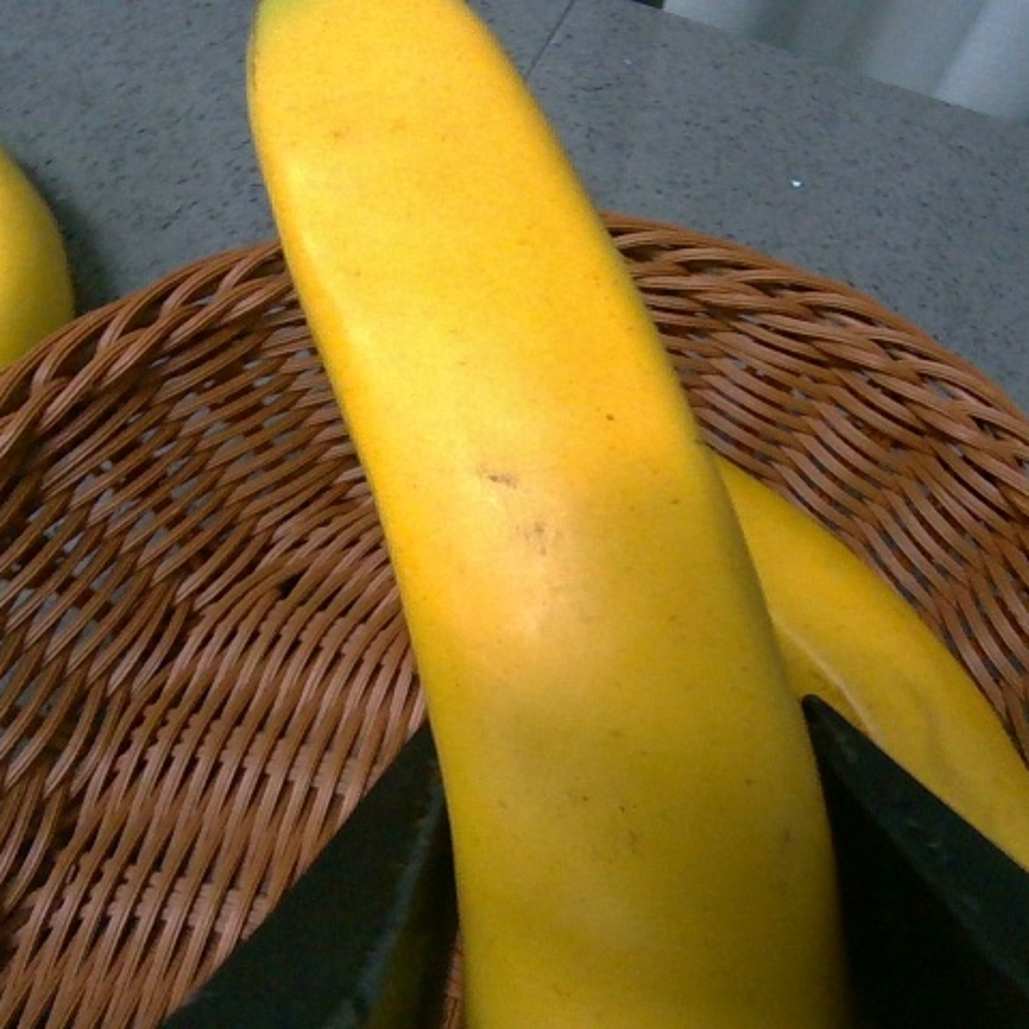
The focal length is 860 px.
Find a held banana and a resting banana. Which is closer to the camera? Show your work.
Held banana: pixel (545, 539), depth ≈ 7.1 cm
Resting banana: pixel (912, 663), depth ≈ 15.8 cm
Compare the depths: 7.1 < 15.8
Answer: held banana
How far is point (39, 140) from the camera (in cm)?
27.6
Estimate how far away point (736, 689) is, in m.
0.07
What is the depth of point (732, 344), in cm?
18.8
